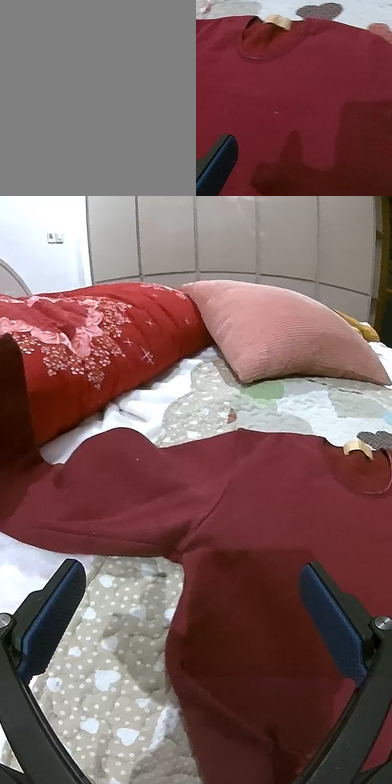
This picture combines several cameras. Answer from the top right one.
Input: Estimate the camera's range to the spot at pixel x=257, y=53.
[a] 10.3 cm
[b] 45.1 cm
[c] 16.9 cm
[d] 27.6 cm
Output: [d]
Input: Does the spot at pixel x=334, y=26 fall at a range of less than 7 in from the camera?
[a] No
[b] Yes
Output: [a]
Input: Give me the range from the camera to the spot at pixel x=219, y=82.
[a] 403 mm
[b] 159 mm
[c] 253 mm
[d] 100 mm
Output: [c]
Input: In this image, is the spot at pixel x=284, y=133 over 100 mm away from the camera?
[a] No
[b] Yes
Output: [b]
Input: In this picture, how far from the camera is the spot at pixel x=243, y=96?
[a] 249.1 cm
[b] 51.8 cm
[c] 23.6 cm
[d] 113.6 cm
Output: [c]
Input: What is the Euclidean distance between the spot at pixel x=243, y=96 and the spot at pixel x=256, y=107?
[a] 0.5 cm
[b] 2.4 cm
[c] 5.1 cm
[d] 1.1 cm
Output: [b]
